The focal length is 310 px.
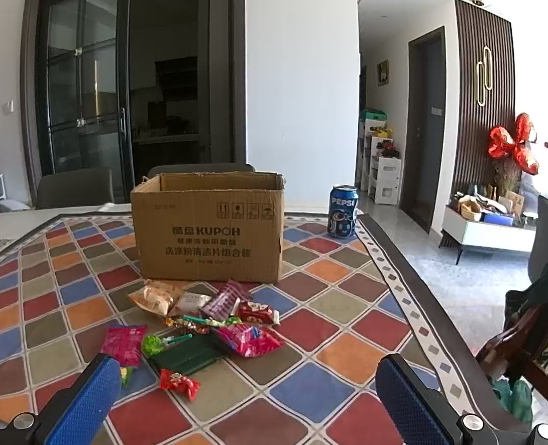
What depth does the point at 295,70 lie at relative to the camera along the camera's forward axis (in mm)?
1481

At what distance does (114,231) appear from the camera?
0.699 meters

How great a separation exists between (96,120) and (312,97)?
1.322 meters

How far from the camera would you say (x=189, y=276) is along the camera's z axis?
1.559 ft

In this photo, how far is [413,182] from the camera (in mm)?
3466

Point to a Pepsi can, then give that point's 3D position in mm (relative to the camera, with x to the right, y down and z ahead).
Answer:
[343, 211], at (149, -25, 652)

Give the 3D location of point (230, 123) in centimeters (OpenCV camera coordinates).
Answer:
(-23.0, -55.7, 165.7)

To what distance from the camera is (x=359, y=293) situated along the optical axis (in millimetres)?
463

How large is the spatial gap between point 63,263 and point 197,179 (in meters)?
0.330

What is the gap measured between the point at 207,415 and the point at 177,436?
0.126ft

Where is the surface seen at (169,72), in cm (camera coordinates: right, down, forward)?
(-122.9, -188.2, 334.1)

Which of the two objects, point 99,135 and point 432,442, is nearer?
point 432,442

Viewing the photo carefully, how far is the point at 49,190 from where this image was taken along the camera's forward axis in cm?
100.1

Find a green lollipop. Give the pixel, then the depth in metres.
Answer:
(164, 344), 0.307 metres

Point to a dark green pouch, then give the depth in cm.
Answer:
(189, 354), 30.8 cm

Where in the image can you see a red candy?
(179,382)

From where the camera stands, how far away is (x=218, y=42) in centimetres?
157.9

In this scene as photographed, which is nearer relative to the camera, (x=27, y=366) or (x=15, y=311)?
(x=27, y=366)

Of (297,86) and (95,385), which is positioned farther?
(297,86)

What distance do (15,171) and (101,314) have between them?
2088 mm

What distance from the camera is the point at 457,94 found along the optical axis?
2148 millimetres
